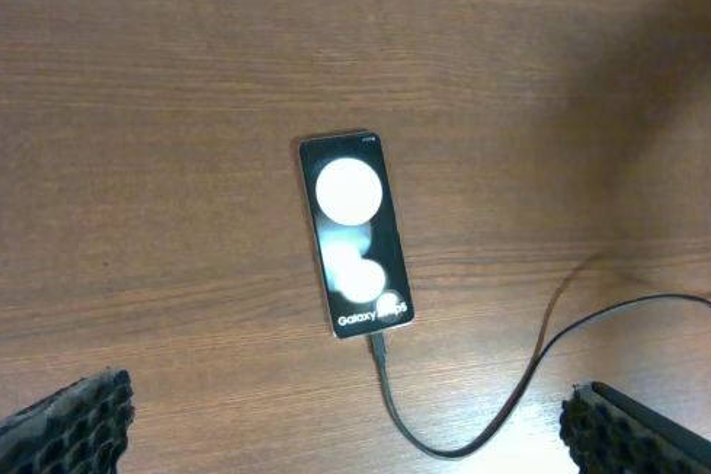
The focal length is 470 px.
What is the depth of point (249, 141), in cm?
38.9
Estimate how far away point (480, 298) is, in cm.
42.5
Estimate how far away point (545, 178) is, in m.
0.455
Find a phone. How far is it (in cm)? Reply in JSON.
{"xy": [365, 279], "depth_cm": 39.4}
